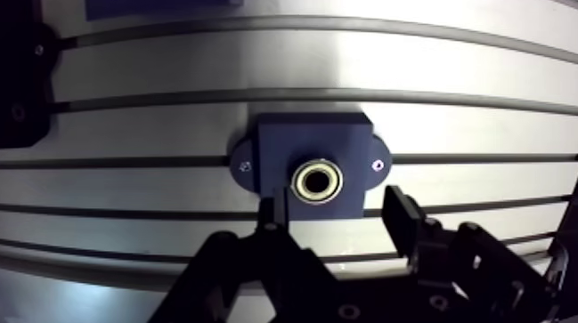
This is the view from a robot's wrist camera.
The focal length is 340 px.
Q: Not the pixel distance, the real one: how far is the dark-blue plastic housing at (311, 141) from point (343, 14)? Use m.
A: 0.087 metres
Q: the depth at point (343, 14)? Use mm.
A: 208 millimetres
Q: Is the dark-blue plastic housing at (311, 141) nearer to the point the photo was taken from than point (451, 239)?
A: no
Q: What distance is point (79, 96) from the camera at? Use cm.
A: 22.3 centimetres
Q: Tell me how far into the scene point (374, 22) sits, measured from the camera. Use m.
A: 0.218 metres
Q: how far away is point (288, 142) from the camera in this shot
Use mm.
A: 221 millimetres
